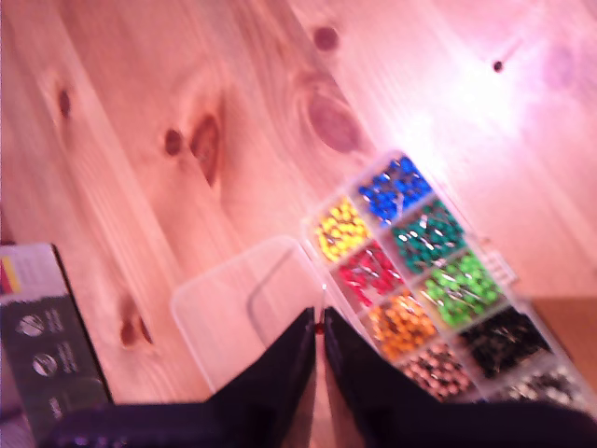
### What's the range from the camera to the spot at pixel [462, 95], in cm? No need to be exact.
roughly 18 centimetres

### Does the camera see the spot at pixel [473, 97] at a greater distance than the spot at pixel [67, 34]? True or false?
false

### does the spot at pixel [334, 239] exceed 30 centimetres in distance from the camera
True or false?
false

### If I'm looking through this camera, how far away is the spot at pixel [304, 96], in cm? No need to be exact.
roughly 21 centimetres

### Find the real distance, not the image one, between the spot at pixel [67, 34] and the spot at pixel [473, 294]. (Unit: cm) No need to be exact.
roughly 31 centimetres

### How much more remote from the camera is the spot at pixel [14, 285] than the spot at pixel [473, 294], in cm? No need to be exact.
roughly 10 centimetres

